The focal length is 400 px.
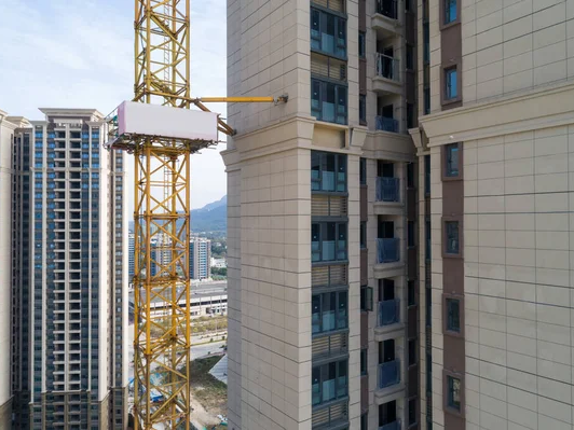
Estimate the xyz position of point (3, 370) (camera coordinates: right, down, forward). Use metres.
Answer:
(-39.99, 21.95, 56.52)

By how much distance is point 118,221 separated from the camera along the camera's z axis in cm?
6270

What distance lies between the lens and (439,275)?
15845 mm

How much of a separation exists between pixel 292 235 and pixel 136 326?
10.6 m

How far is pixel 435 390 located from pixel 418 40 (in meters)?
15.5

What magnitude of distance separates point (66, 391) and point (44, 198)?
92.4 feet

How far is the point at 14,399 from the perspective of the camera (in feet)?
195

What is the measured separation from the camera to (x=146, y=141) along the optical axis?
19.3m

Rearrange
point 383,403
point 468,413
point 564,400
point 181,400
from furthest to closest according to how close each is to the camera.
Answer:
point 181,400 > point 383,403 > point 468,413 > point 564,400

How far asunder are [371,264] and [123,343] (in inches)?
2175

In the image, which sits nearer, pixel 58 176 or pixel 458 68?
pixel 458 68

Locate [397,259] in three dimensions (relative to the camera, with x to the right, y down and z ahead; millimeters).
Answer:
(5389, 2158, 19653)

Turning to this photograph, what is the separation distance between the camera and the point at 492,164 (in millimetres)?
14066

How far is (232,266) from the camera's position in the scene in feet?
71.0

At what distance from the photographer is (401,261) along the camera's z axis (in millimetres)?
19639

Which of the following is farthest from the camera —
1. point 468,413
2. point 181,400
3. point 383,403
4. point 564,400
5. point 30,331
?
point 30,331

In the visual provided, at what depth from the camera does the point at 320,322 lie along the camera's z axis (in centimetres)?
1657

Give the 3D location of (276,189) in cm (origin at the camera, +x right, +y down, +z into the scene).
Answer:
(-43, -109, 1703)

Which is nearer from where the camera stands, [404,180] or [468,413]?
[468,413]

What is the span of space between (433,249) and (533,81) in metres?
6.82

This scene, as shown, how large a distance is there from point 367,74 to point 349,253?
8486mm

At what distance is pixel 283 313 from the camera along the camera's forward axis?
16499 millimetres

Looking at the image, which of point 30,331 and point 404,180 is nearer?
point 404,180
